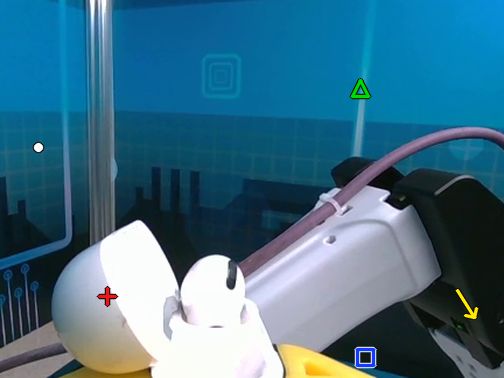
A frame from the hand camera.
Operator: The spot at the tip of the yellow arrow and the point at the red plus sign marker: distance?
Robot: roughly 0.225 m
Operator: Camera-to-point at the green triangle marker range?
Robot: roughly 0.726 m
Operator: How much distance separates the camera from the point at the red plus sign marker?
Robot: roughly 0.074 m
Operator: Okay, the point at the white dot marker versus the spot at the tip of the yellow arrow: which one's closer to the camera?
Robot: the spot at the tip of the yellow arrow
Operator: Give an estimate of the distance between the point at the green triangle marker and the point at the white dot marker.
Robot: roughly 0.554 m
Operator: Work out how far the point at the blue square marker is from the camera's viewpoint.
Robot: roughly 0.783 m
